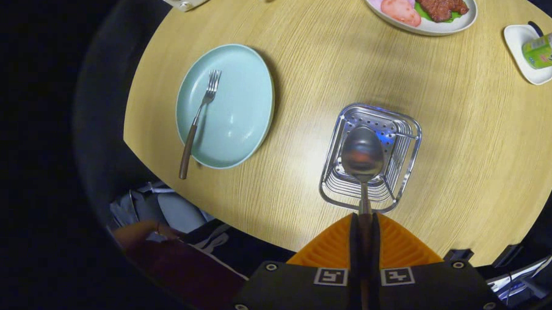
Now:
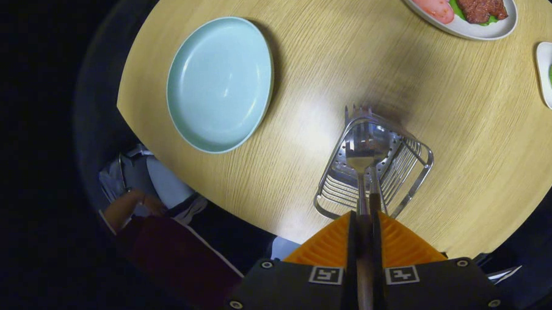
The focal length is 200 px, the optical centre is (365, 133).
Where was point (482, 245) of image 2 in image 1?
[508, 235]
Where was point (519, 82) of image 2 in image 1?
[497, 66]
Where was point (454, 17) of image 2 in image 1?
[421, 19]
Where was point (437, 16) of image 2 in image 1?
[406, 21]
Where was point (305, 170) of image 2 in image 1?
[311, 177]
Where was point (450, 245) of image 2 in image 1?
[473, 239]
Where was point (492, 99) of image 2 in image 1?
[474, 85]
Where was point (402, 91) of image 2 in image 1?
[389, 91]
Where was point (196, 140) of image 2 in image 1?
[205, 158]
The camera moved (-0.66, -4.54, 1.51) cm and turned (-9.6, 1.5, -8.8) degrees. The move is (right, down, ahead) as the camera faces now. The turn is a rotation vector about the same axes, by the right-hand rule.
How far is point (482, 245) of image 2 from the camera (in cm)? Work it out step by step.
Match in image 1: (508, 235)
Lens distortion: too large to triangulate
Depth ≈ 30.5 cm
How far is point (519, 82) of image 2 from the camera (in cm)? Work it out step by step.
Match in image 1: (497, 66)
Lens distortion: too large to triangulate
Depth ≈ 23.4 cm
